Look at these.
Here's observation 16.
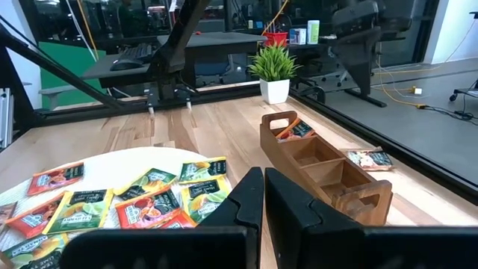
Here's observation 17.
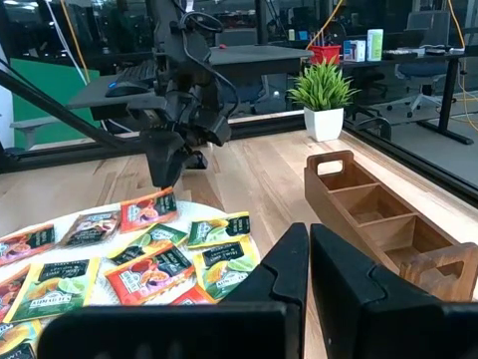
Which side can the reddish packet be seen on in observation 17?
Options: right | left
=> left
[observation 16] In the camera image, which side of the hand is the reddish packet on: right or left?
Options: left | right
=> left
